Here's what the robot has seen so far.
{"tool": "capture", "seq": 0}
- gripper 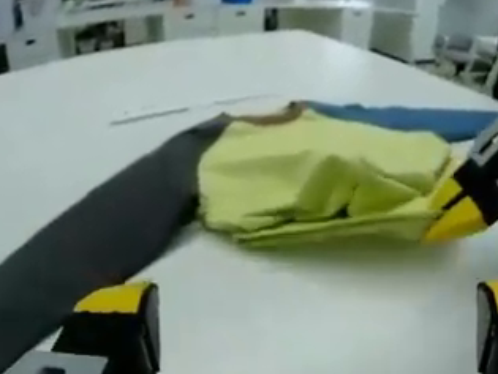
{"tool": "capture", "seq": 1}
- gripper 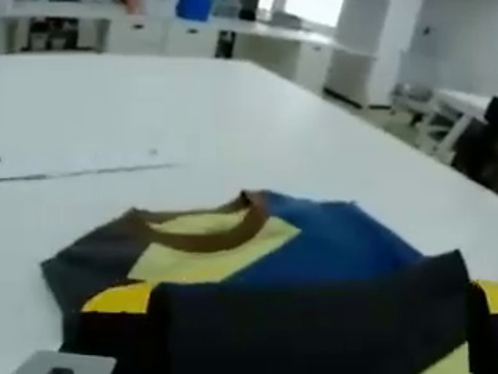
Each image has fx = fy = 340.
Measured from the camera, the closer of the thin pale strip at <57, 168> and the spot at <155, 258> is the spot at <155, 258>.
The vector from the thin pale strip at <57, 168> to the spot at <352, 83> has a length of 386 centimeters.
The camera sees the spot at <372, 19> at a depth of 346 centimeters.
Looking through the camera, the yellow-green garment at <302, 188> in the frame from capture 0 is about 28 centimeters away.
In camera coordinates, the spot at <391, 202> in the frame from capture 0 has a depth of 27 centimeters.
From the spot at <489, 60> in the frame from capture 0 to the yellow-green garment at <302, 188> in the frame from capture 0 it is 240 centimeters.
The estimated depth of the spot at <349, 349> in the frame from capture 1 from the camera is 20 centimeters.
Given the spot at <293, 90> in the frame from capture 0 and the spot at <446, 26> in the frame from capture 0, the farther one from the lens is the spot at <446, 26> in the frame from capture 0.
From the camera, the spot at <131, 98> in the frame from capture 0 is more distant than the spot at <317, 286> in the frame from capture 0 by 34 centimeters.
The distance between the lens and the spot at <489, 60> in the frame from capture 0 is 181 centimeters.
